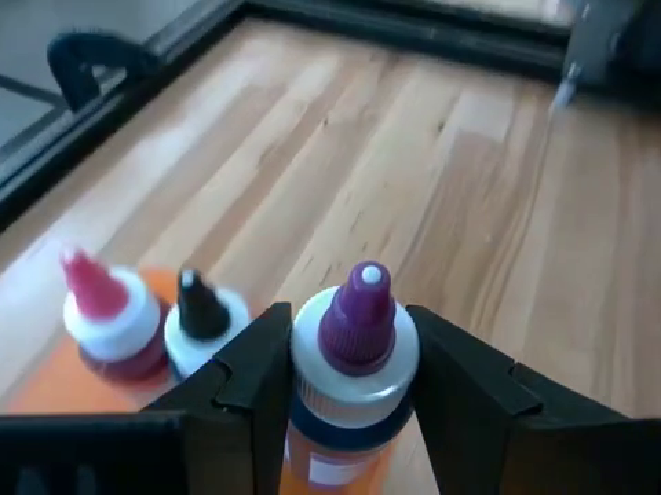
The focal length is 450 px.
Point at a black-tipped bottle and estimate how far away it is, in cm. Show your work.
Position in the image: (200, 319)
Edge pixels: (165, 342), (225, 289)
Size in the image = sqrt((225 - 165)**2 + (342 - 289)**2) = 80 px
Physical size ~ 2.3 cm
Distance from the camera = focal length * physical size / size in the image = 450 * 2.3 / 80 = 12.9 cm
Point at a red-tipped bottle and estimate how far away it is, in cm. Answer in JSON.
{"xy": [98, 319], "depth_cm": 13.4}
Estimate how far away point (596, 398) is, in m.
0.217
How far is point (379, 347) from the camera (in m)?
0.081
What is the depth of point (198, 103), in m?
0.366
